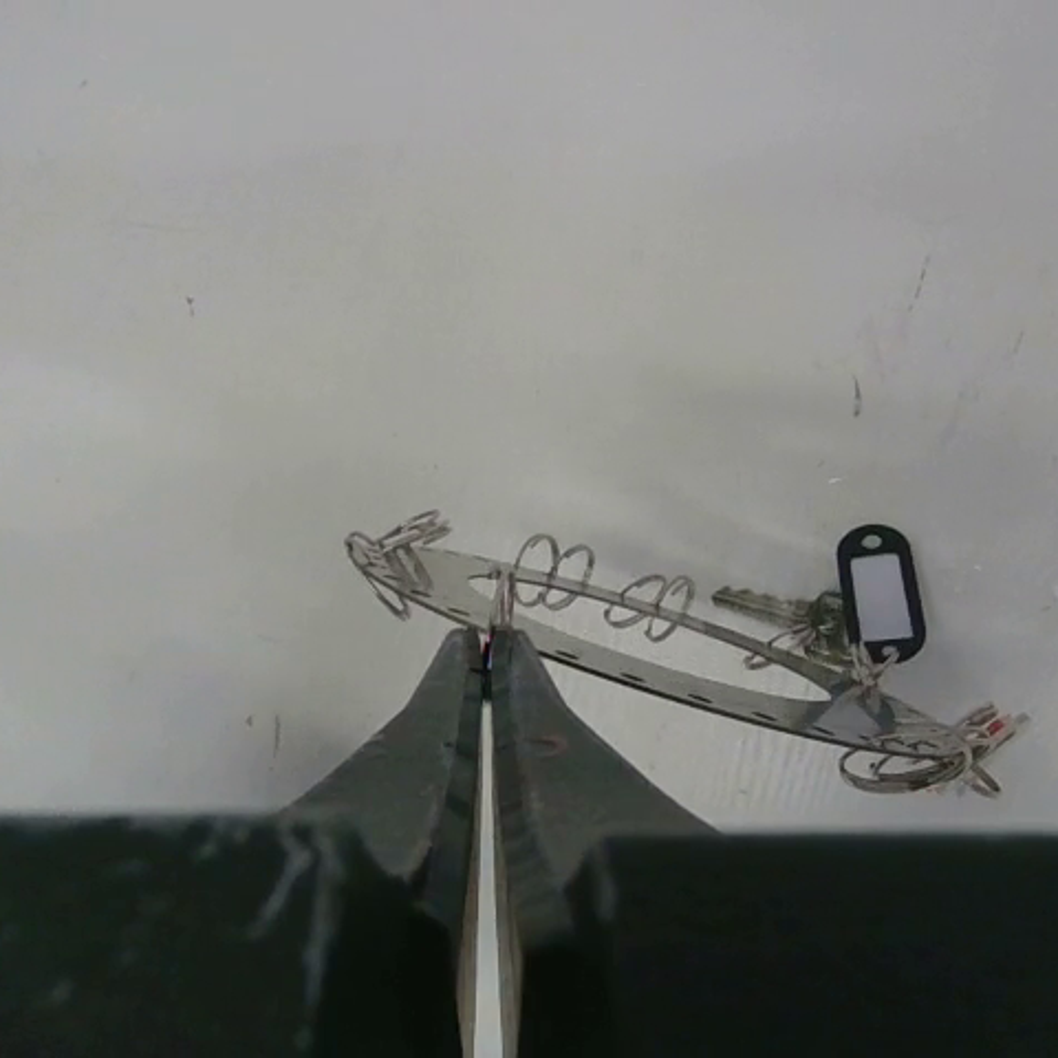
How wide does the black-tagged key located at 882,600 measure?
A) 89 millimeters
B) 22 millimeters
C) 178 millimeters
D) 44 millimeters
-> B
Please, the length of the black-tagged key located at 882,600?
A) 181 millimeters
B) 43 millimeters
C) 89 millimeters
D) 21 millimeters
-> B
